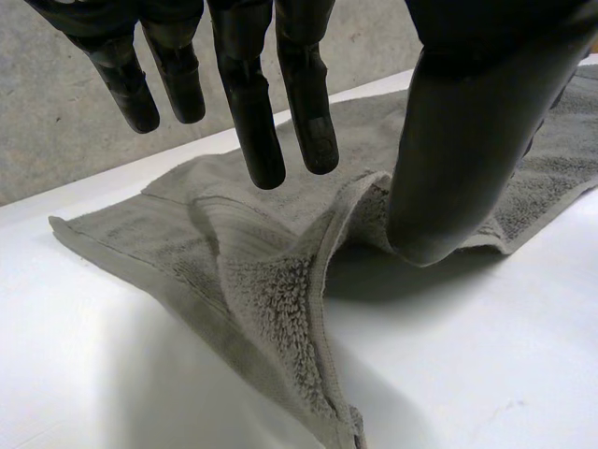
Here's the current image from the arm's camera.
What distance separates point (22, 340) from the camera?

Roughly 23.5cm.

depth of point (33, 66)

Roughly 54.4cm.

Could you work out the distance between point (551, 274) and point (33, 66)?

Roughly 69.1cm.

Point (551, 274) or point (208, 126): which one is farther away from the camera?

Point (208, 126).

Which is the more faraway one, point (191, 424) or point (126, 301)?

Point (126, 301).

